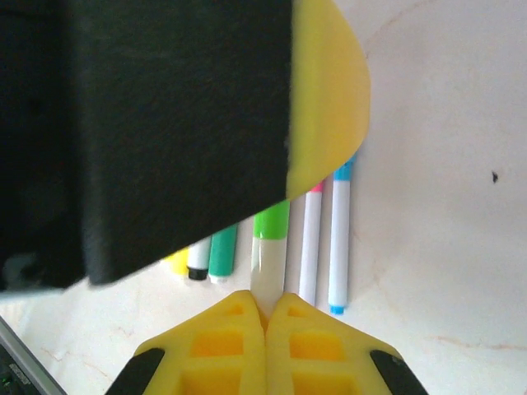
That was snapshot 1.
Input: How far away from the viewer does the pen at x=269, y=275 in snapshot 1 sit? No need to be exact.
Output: 82 mm.
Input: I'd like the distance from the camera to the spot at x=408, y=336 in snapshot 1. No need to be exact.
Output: 160 mm.
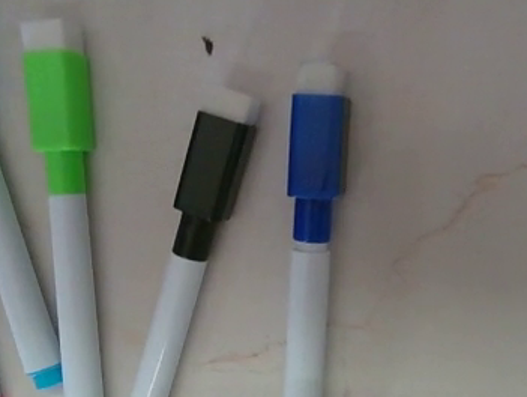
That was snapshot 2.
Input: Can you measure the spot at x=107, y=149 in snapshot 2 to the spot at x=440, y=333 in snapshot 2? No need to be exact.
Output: 96 mm.
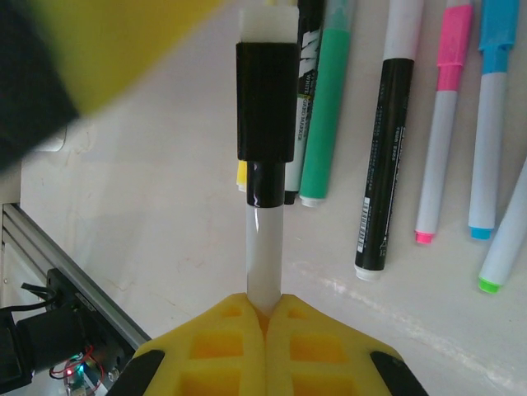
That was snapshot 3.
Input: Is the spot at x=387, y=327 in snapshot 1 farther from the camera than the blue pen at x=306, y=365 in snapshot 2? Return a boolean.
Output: True
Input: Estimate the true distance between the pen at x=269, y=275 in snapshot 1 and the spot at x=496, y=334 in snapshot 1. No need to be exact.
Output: 125 mm.
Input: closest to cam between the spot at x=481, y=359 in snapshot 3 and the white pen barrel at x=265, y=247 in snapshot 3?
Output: The white pen barrel at x=265, y=247 in snapshot 3.
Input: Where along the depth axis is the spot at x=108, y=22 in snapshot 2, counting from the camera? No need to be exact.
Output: 156 mm.
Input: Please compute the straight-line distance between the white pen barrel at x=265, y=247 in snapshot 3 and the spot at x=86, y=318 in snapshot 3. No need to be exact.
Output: 387 mm.
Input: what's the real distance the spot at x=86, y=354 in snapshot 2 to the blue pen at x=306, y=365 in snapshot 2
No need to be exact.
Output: 58 mm.
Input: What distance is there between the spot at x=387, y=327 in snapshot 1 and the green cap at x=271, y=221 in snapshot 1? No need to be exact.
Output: 124 mm.
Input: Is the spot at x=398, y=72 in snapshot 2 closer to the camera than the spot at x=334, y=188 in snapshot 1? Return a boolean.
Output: True
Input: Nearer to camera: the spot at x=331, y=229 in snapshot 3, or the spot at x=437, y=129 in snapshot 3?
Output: The spot at x=437, y=129 in snapshot 3.
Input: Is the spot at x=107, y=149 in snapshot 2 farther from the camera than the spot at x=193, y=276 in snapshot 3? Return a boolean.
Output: False
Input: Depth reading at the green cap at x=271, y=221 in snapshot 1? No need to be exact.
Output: 78 mm.
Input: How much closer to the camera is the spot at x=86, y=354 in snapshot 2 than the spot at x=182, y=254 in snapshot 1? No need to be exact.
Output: 74 mm.
